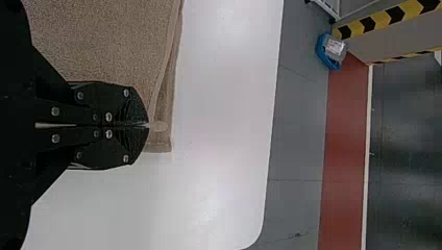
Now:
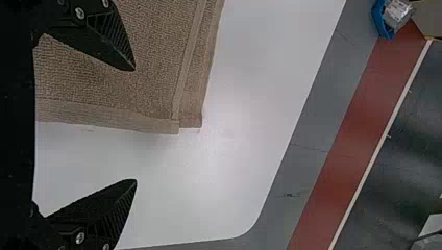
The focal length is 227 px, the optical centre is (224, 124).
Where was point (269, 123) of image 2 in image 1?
[247, 128]
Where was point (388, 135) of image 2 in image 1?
[370, 153]
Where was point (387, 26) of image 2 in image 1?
[332, 60]
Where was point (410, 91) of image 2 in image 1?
[373, 109]
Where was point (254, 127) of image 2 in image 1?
[235, 133]
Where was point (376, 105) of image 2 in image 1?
[349, 127]
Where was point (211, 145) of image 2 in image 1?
[202, 151]
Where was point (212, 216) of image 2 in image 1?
[217, 221]
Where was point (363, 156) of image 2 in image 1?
[356, 178]
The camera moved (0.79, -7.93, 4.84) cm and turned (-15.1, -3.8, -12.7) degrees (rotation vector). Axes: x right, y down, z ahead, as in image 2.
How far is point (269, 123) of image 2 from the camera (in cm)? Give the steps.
Same point in image 1: (247, 128)
Lens distortion: small
With the camera's turn undone = (247, 128) rotated by (15.1, 3.8, 12.7) degrees = (268, 74)
Shift in y = 74 - 123 = -49 px
Pixels from centre = 74 - 124 = -50 px
Depth = (focal length * move down - pixels from centre * move ahead) / shift = (227 * (-7.93) - (-50) * 4.84) / (-49) = (-1800.11 - (-242)) / (-49) = -1558.11 / (-49) = 31.8 cm
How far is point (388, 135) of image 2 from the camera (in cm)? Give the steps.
Same point in image 1: (370, 153)
Lens distortion: small
With the camera's turn undone = (370, 153) rotated by (15.1, 3.8, 12.7) degrees = (386, 127)
Shift in y = 127 - 135 = -8 px, too small to triangulate
Depth: about 244.5 cm
